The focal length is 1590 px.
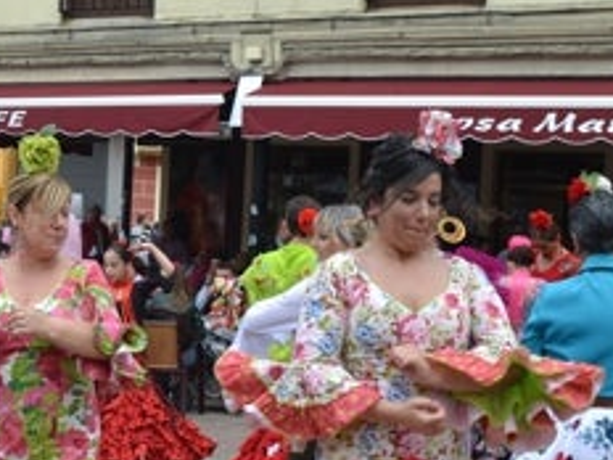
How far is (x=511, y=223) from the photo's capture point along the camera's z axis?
16.7 meters

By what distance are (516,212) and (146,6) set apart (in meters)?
4.56

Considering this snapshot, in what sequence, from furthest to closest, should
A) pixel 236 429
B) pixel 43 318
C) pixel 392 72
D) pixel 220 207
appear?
pixel 220 207 → pixel 392 72 → pixel 236 429 → pixel 43 318

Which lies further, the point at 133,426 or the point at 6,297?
the point at 133,426

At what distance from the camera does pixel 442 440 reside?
15.0 feet

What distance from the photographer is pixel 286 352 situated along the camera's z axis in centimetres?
553

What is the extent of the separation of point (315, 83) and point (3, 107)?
142 inches

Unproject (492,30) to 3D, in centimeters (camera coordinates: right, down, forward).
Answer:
(171, -184, 1513)

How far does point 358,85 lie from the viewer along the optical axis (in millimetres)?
15586

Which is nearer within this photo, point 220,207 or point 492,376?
point 492,376

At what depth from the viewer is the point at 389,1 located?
16.0 m

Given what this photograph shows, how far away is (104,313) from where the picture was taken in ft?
17.8

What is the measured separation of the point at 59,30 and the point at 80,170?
305 cm

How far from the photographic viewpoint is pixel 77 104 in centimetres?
1663

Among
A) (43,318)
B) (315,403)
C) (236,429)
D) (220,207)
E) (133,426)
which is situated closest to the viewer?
(315,403)

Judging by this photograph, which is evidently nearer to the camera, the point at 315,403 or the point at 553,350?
the point at 315,403

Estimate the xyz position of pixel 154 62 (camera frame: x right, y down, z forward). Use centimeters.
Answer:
(-161, -178, 1697)

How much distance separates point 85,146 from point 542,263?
998 cm

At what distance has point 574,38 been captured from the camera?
14.7 meters

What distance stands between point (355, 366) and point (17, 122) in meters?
13.0

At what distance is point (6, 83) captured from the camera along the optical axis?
59.4 feet

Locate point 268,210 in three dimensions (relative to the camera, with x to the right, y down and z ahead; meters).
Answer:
(-0.43, -0.22, 17.84)

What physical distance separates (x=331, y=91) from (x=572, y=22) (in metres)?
2.33
